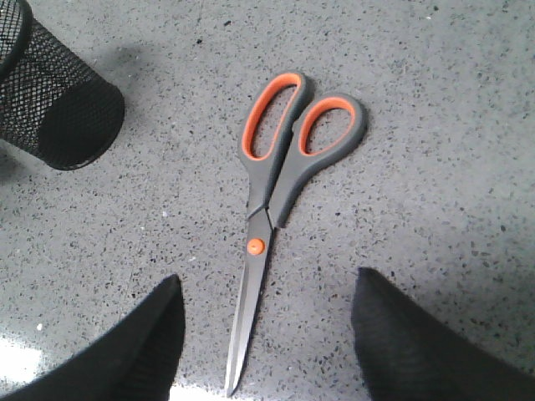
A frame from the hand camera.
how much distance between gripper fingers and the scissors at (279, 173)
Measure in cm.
14.6 cm in a straight line.
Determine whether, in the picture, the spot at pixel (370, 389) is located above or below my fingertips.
The spot at pixel (370, 389) appears below the fingertips in the picture.
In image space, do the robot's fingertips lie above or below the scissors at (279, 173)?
The robot's fingertips appear below the scissors at (279, 173) in the image.
